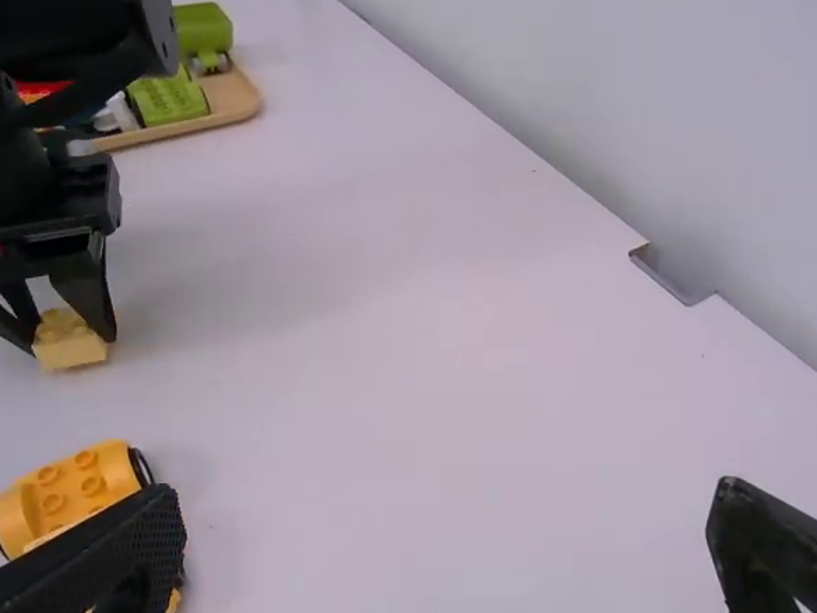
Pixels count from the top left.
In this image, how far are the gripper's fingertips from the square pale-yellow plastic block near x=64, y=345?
About 30.0 cm
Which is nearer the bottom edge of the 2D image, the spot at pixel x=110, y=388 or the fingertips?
The fingertips
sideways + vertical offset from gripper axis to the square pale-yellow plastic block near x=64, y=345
Left: 21.4 cm / down: 7.9 cm
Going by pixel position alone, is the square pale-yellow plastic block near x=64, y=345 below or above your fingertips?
Above
